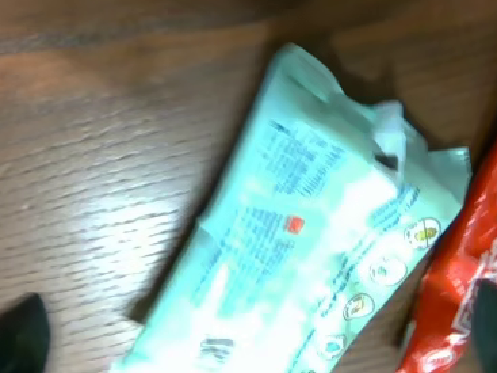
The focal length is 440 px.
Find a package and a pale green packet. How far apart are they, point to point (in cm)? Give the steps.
Package: at (478, 248), depth ≈ 16.4 cm
Pale green packet: at (322, 221), depth ≈ 14.4 cm
Gap across the image ≈ 6.3 cm
Depth gap = 16.4 - 14.4 = 2.0 cm
Straight-line distance = sqrt(gap across the image^2 + depth gap^2) = sqrt(6.3^2 + 2.0^2) = 6.6 cm
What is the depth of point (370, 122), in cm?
14.2
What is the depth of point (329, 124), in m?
0.136
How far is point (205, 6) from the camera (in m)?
0.141
